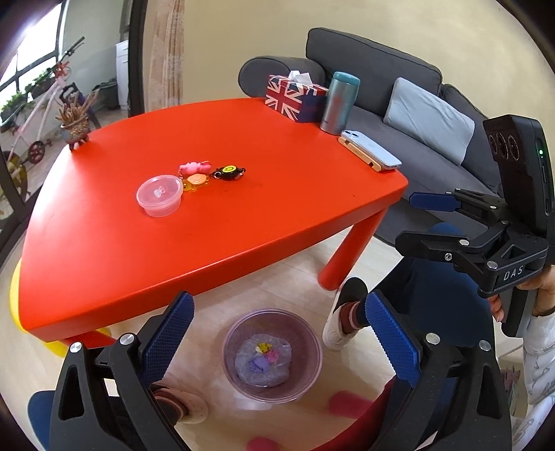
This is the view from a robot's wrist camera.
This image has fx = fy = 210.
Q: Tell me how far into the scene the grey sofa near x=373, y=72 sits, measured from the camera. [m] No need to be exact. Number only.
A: 0.78
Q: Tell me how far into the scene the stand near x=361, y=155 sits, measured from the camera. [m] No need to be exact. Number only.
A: 0.40
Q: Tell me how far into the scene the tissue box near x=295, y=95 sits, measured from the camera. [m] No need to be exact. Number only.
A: 0.44
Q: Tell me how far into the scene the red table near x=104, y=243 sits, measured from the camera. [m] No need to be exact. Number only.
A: 0.19
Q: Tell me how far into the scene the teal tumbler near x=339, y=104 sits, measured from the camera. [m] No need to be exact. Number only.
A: 0.41
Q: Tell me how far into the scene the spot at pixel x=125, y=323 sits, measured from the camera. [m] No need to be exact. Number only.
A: 0.51
